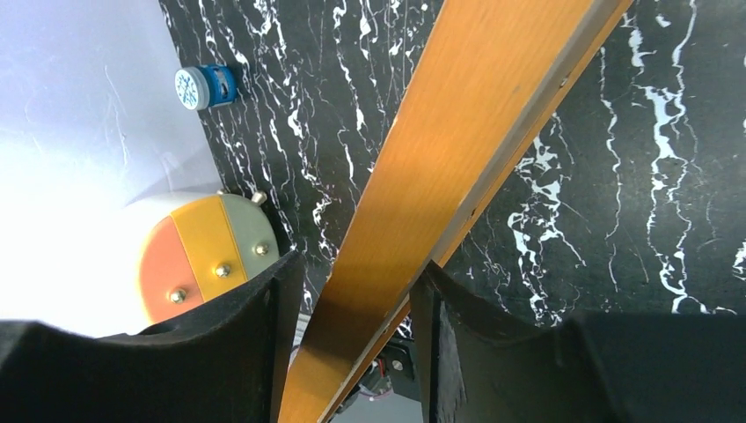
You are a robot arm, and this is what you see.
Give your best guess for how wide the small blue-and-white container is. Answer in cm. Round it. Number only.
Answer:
6
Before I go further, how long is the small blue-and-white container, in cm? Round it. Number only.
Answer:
9
